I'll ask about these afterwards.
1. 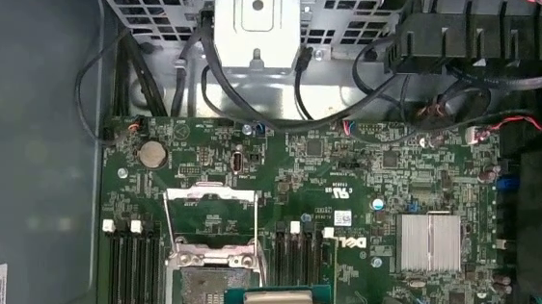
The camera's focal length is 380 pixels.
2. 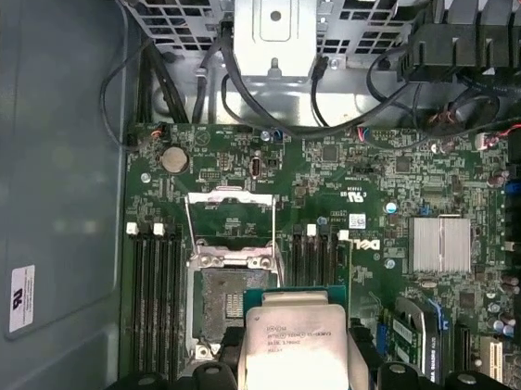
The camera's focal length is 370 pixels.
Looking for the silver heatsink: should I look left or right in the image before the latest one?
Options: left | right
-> right
